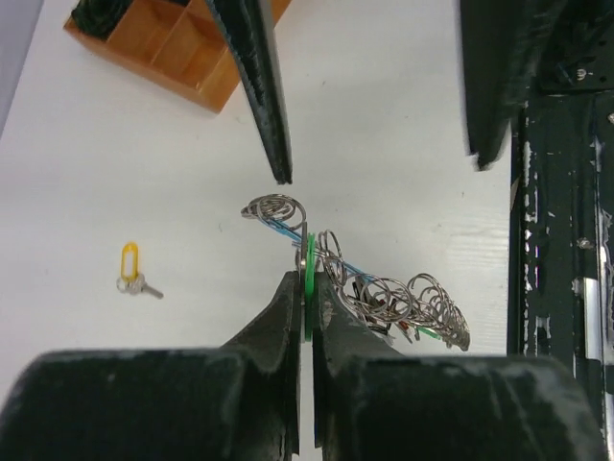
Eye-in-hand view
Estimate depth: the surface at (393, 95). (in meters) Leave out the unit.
0.422
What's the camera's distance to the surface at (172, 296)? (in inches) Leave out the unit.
16.9
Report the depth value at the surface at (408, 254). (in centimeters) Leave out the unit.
37.7
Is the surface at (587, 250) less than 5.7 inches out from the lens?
no
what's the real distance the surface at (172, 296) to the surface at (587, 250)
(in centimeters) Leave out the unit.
42.6
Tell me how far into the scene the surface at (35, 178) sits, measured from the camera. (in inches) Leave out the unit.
20.6
